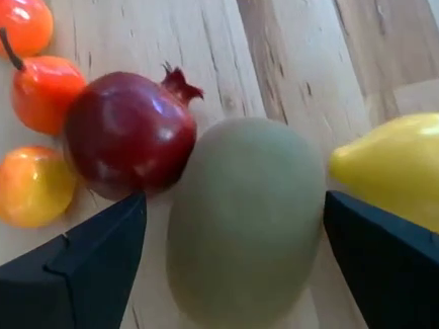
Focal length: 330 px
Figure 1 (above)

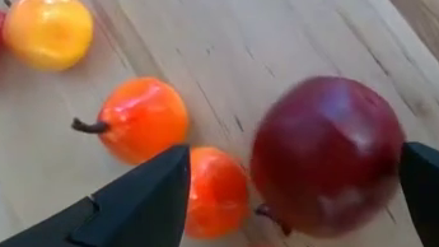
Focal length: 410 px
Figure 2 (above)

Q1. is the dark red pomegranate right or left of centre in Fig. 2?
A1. right

